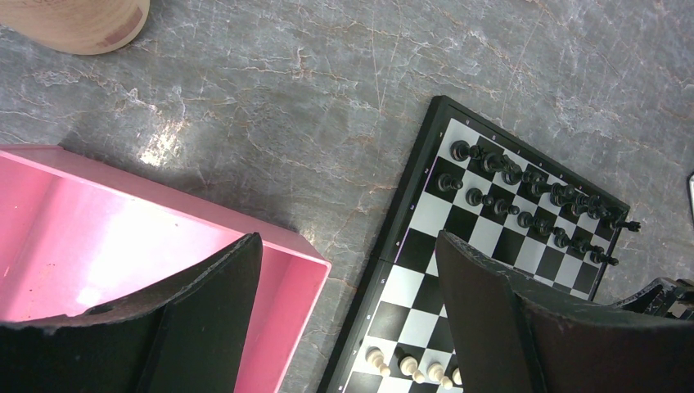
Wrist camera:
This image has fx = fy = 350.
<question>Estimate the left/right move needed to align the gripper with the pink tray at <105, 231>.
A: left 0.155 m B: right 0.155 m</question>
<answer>A</answer>
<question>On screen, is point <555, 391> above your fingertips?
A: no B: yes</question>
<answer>A</answer>
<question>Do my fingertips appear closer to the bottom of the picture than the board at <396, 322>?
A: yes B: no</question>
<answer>B</answer>
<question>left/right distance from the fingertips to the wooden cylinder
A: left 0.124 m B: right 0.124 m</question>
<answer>A</answer>
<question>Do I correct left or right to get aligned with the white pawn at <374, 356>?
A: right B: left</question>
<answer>A</answer>
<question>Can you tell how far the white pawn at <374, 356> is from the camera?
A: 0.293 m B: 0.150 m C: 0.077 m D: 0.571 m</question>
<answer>A</answer>
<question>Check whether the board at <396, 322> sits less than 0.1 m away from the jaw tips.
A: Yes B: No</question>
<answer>B</answer>
